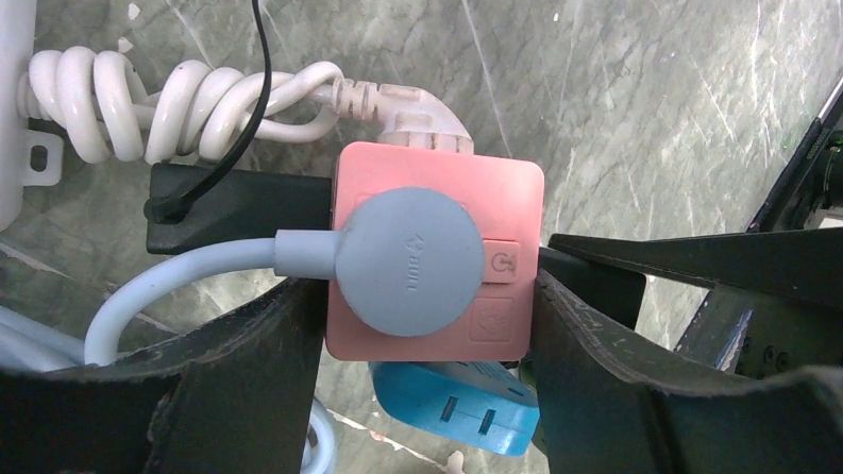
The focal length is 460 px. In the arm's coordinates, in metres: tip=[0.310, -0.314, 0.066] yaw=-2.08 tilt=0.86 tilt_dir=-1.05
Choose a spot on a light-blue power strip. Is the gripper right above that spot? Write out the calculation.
Light-blue power strip: at (461, 400)
Going straight down, the gripper lands at: (430, 275)
Offset right in the picture ≈ -0.003 m
Offset up in the picture ≈ -0.031 m
Picture right, in the arm's axes = (cos(yaw), sin(yaw)) = (cos(-2.08), sin(-2.08)) = (-0.487, -0.873)
Picture up, in the arm's axes = (-sin(yaw), cos(yaw)) = (0.873, -0.487)
Move = offset right × picture right + offset up × picture up = -0.003 × (-0.487, -0.873) + (-0.031) × (0.873, -0.487) = (-0.026, 0.018) m
Target = tip + move = (0.310, -0.314) + (-0.026, 0.018) = (0.284, -0.296) m
Distance to move = √((-0.026)² + 0.018²) = 0.032 m
Lined up (within 0.02 m)? 0.032 ≥ 0.02, so no
